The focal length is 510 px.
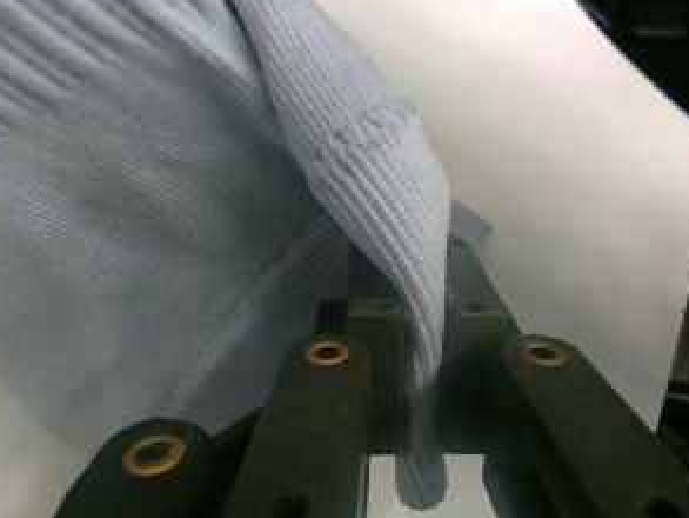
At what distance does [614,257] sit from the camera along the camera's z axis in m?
0.252

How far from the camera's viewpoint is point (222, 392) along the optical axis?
147 millimetres

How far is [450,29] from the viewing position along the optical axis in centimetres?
30.8

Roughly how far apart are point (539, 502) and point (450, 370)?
0.023 m

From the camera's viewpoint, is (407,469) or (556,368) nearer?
(556,368)

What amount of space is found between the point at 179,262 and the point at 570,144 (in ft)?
0.757

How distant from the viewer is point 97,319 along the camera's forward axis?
155 mm

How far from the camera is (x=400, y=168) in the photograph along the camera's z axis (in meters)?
0.089

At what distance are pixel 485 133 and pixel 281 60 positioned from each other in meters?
0.200

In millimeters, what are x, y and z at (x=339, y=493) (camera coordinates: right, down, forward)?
(0, 23, 50)

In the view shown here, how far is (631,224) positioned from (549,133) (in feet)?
0.220

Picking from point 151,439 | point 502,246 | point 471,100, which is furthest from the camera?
point 471,100

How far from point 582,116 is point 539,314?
141 millimetres

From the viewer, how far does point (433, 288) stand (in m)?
0.087

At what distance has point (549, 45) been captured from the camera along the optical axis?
324mm

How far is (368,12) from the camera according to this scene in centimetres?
29.7

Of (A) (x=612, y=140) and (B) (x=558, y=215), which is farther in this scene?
(A) (x=612, y=140)

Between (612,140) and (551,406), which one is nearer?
(551,406)

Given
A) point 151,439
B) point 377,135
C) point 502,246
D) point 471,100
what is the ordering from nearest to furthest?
point 151,439 → point 377,135 → point 502,246 → point 471,100

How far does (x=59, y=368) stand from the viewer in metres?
0.164

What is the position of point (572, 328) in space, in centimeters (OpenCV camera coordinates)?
(10.2, 3.1, 22.6)

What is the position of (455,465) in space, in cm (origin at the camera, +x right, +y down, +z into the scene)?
(4.1, 7.6, 18.6)

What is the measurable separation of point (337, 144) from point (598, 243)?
0.689ft
